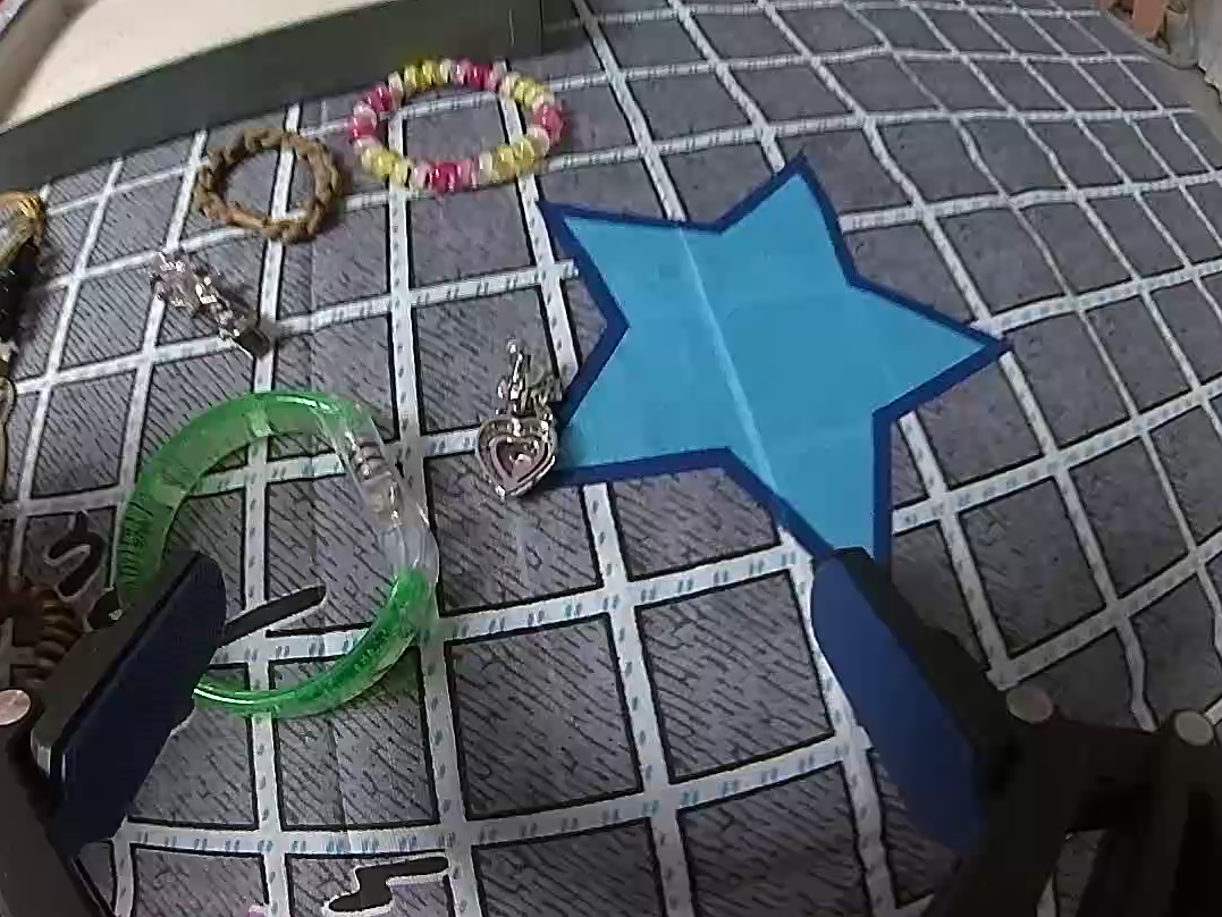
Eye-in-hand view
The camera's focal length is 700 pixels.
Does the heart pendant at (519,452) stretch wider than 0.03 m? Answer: no
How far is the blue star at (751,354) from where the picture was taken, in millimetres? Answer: Estimated at 165 mm.
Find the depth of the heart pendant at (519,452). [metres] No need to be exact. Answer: The camera is 0.15 m from the heart pendant at (519,452).
